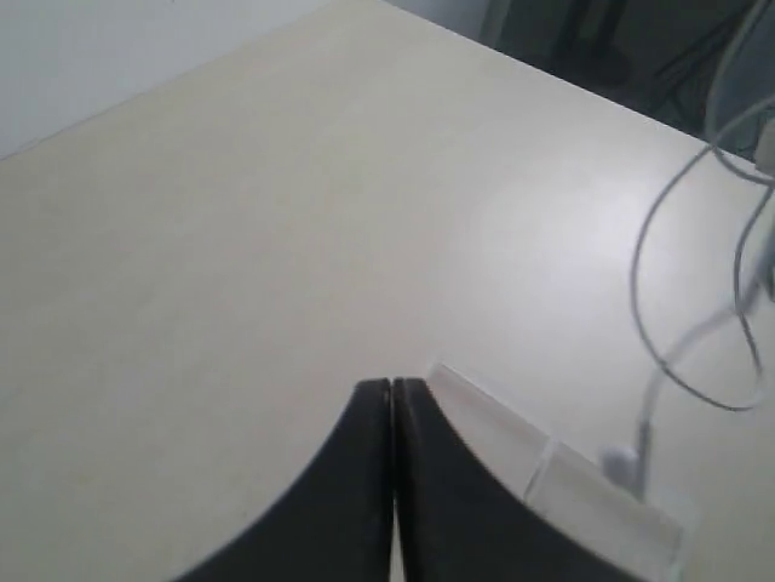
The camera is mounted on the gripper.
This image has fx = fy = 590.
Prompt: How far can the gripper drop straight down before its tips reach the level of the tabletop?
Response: about 25.4 centimeters

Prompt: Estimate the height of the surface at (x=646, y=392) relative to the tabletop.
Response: about 0.0 centimeters

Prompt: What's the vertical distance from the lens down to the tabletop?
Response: about 36.2 centimeters

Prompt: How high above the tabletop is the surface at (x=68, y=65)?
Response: about 5.8 centimeters

